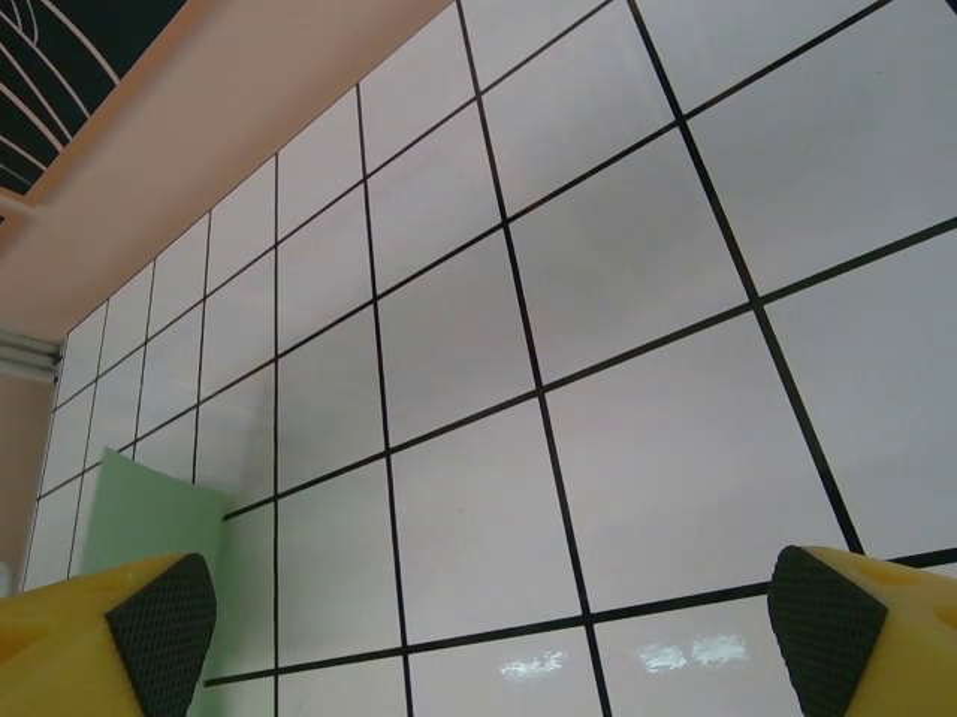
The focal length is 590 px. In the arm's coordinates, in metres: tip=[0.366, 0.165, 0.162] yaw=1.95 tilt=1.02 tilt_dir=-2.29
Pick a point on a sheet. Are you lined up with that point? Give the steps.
Sheet: pixel (150, 508)
Spot straight below the gripper: (750, 595)
Offset right in the image ≈ -0.325 m
Offset up in the image ≈ 0.057 m
Image right, in the arm's axes = (cos(yaw), sin(yaw)) = (cos(1.95), sin(1.95)) = (-0.370, 0.929)
Image up, in the arm's axes = (-sin(yaw), cos(yaw)) = (-0.929, -0.370)
Move = offset right * image right + offset up * image up = -0.325 * (-0.370, 0.929) + 0.057 * (-0.929, -0.370) = (0.067, -0.323) m
Goal = tip + move = (0.366, 0.165) + (0.067, -0.323) = (0.433, -0.158) m
Distance to move = sqrt(0.067^2 + (-0.323)^2) = 0.330 m
Lined up (within 0.02 m)? 0.330 >= 0.02, so no
